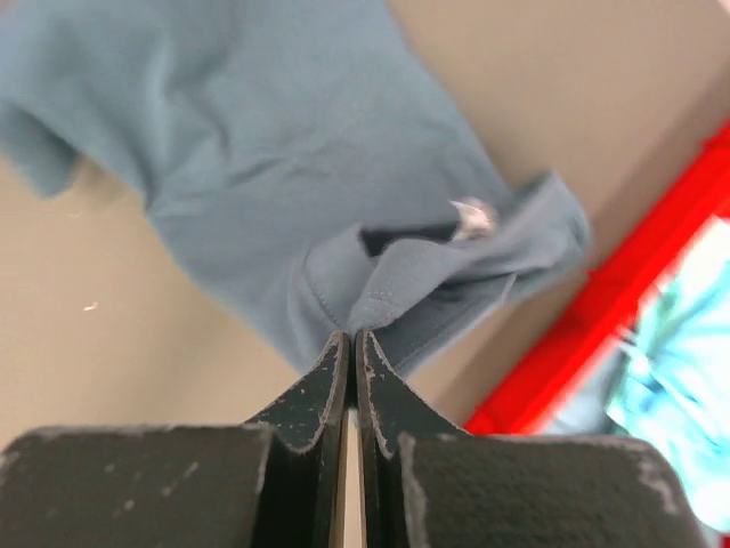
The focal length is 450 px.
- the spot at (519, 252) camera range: 314 mm
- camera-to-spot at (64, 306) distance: 314 mm
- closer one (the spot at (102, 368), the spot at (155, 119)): The spot at (155, 119)
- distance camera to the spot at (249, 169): 309 mm
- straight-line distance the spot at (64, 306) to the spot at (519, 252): 324 mm
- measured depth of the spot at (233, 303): 318 mm
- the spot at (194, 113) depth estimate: 288 mm
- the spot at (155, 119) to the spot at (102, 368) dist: 184 mm
